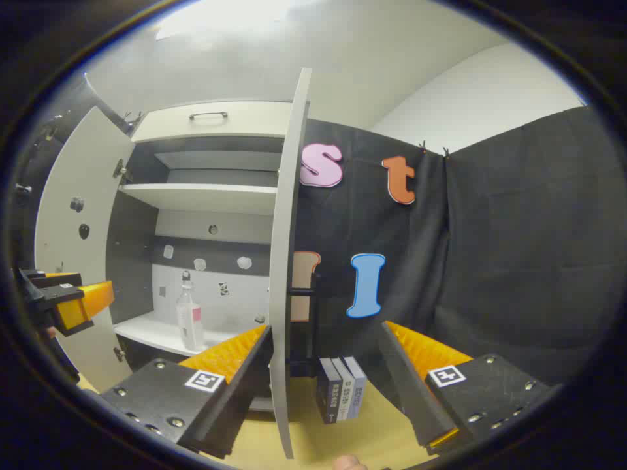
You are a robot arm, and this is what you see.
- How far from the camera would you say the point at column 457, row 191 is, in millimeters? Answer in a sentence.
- The depth of the point at column 457, row 191 is 833 millimeters.
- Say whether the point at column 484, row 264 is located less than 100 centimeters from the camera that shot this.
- Yes
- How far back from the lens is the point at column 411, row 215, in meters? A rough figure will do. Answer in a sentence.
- The point at column 411, row 215 has a depth from the camera of 0.87 meters.
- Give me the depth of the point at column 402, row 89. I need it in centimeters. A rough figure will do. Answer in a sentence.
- The camera is separated from the point at column 402, row 89 by 140 centimeters.
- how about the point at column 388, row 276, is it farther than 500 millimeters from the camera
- Yes
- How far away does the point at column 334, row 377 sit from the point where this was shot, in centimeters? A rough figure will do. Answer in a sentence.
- Looking through the camera, the point at column 334, row 377 is about 42 centimeters away.
